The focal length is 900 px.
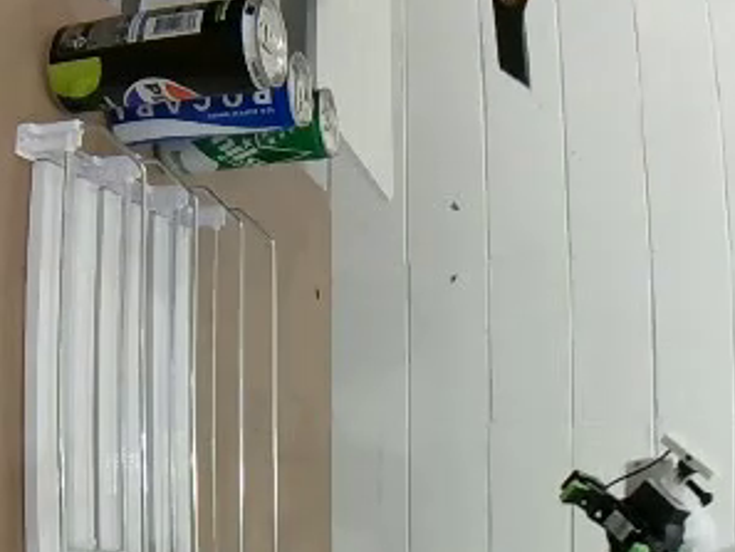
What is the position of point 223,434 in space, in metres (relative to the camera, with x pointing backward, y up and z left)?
(-0.772, -0.137, 0.126)

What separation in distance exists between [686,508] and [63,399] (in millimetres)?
669

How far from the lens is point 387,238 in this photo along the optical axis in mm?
2231

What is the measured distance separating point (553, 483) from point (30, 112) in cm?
179.7

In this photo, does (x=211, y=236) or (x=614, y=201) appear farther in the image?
(x=614, y=201)

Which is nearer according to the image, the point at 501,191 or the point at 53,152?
the point at 53,152

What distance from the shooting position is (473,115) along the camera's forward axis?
2238 mm

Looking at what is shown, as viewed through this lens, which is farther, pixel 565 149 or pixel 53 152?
pixel 565 149

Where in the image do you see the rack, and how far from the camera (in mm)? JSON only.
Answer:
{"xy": [154, 377], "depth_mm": 629}

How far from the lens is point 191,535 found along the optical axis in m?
0.673

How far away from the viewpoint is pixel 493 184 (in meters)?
2.206

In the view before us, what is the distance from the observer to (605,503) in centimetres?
91.7

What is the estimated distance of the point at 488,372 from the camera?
213.6cm

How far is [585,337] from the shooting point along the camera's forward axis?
83.08 inches

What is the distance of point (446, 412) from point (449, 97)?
2.593 feet

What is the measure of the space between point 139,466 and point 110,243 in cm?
15.5

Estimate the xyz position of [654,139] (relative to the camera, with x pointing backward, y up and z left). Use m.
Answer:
(-2.144, 0.350, -0.706)

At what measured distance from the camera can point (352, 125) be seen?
137.4cm
